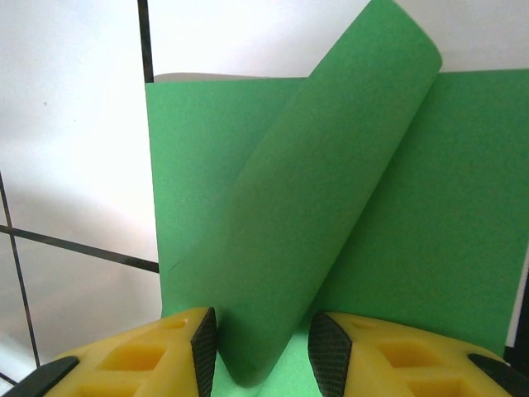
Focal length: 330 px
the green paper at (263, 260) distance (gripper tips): 2.5 cm
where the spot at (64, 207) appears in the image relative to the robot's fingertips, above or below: above
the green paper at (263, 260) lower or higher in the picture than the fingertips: higher
